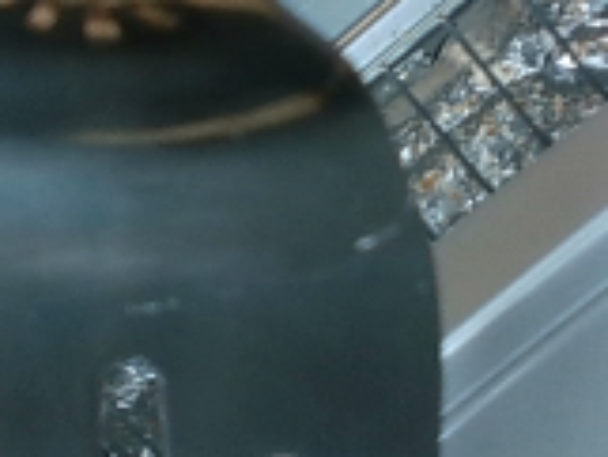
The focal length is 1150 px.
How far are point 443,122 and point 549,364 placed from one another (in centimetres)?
17.5

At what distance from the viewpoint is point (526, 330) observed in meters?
0.172

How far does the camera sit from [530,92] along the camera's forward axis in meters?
0.337

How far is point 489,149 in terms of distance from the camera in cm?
34.3

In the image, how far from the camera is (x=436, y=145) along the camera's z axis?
34.2 centimetres

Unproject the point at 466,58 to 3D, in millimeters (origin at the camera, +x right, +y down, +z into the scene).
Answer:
(47, -49, 331)

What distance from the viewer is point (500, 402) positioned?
17.4cm

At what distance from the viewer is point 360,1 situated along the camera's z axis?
0.330m

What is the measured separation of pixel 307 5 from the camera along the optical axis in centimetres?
33.4

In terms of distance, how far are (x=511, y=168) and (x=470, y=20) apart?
0.160ft

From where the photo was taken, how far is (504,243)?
0.179 meters

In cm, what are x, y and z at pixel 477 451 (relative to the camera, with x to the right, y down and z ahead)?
(2.6, 3.3, 17.6)

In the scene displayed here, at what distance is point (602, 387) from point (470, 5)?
0.554 ft

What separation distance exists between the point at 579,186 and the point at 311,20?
0.172 meters

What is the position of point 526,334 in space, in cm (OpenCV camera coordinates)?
(3.3, 1.6, 17.2)

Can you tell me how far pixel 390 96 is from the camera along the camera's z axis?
1.076 feet
